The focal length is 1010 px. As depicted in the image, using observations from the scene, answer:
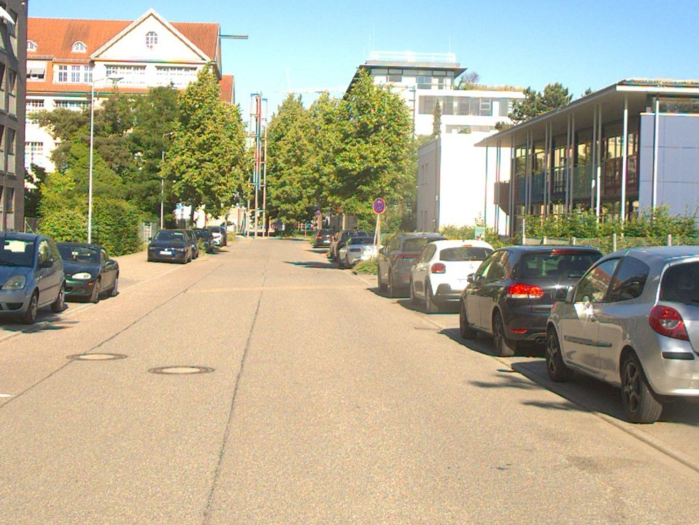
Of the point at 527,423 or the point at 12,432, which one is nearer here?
the point at 12,432

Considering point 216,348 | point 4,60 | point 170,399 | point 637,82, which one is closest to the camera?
point 170,399

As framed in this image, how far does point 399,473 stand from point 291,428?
1690 mm

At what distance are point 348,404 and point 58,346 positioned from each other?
600 centimetres

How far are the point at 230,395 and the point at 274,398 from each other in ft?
1.46

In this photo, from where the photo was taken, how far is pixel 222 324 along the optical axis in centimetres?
1781

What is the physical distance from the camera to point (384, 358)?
13.4m

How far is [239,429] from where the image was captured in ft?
27.2

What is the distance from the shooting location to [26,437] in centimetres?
788

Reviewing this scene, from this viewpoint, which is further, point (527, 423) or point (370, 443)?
point (527, 423)

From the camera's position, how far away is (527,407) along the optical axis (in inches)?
387

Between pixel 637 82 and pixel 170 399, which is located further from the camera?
pixel 637 82

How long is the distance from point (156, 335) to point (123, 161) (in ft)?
189

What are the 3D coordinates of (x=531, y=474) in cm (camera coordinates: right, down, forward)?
(125, 139, 711)

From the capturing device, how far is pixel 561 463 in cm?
735

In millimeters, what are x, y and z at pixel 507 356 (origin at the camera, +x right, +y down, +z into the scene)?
(2145, 1224, 14026)

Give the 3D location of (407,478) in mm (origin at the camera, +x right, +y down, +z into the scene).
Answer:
(383, 1350, 6747)

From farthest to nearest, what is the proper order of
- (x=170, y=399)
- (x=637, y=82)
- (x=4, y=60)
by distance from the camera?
(x=4, y=60), (x=637, y=82), (x=170, y=399)

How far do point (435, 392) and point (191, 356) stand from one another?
3767 millimetres

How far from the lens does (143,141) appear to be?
68.4 metres

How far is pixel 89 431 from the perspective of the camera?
26.6 ft

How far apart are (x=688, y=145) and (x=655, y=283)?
107 feet

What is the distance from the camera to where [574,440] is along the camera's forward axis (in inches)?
326
